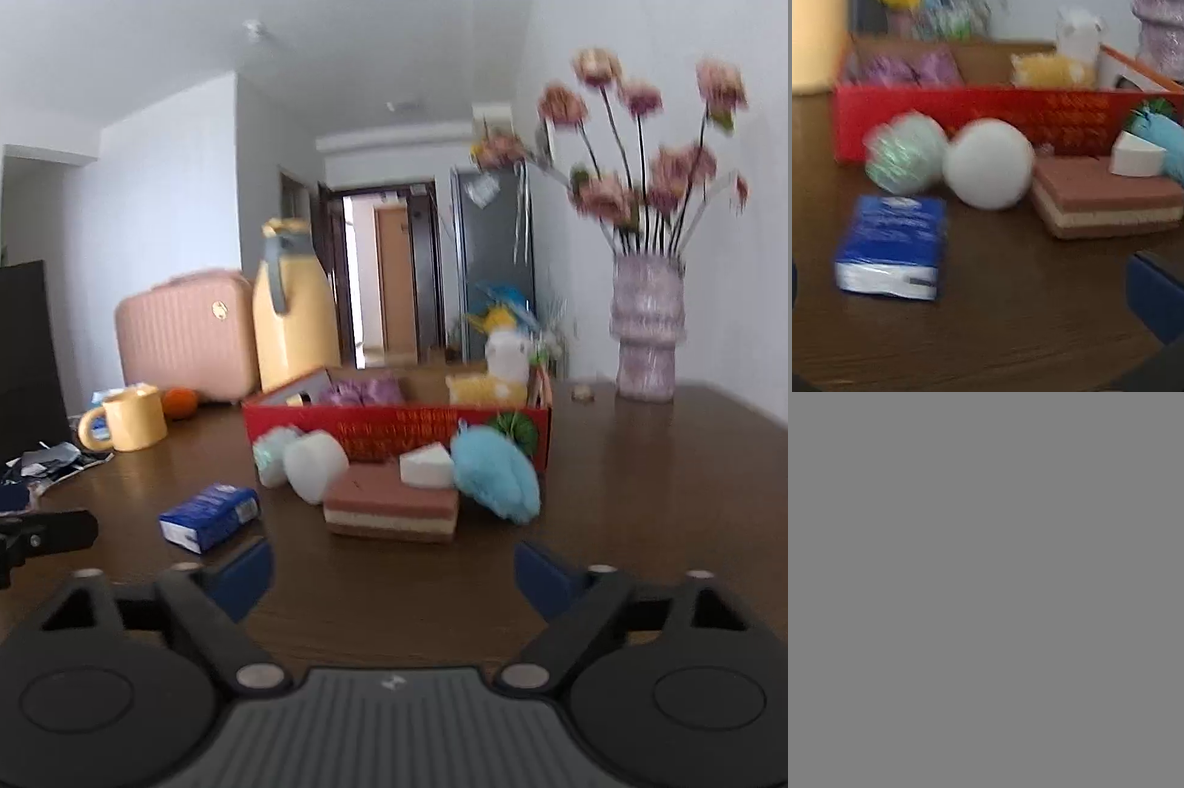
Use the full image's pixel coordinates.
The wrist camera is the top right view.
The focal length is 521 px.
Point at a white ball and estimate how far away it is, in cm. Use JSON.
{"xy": [989, 163], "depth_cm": 36.4}
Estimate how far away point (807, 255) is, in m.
0.308
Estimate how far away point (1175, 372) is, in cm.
6.4
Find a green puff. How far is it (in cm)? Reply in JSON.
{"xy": [906, 152], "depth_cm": 37.9}
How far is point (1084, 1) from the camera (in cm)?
152.9
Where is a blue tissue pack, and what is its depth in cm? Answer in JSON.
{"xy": [892, 246], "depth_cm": 28.4}
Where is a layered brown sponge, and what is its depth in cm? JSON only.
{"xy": [1109, 206], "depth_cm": 34.0}
